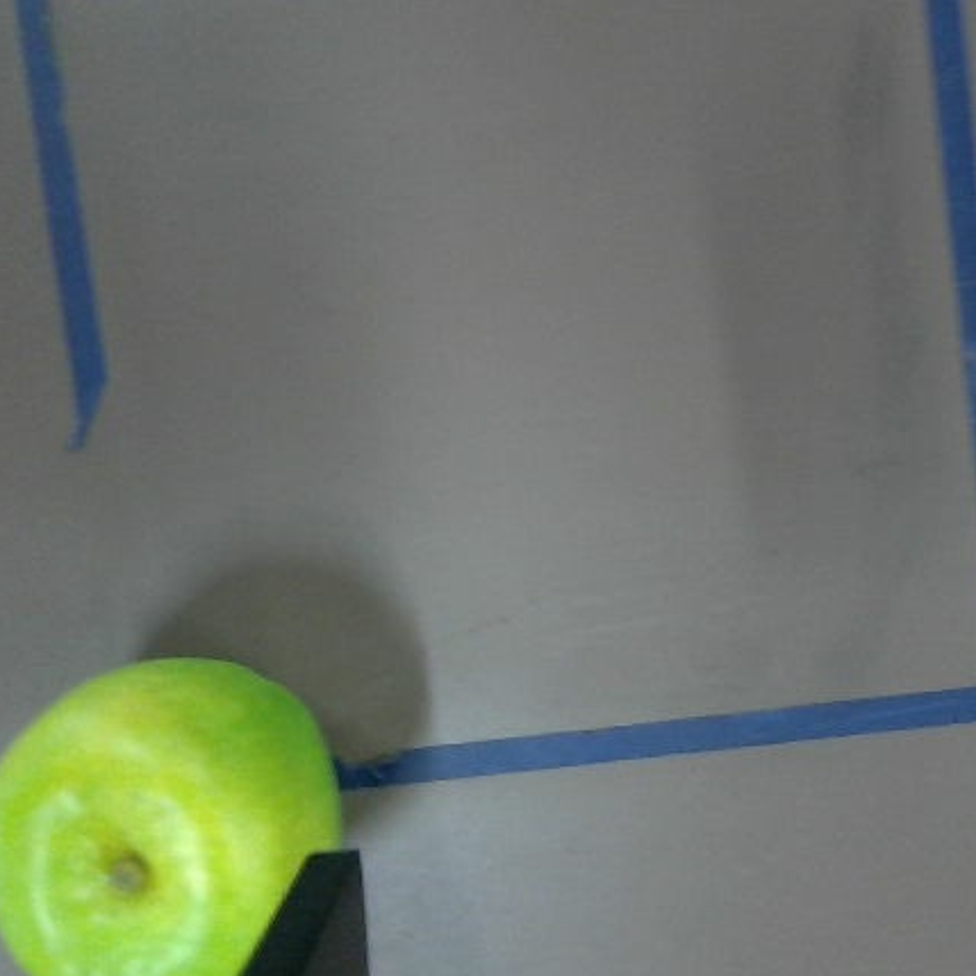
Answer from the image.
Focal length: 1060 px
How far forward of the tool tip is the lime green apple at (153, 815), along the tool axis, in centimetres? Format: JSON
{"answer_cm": 8.0}
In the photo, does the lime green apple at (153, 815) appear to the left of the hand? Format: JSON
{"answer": true}
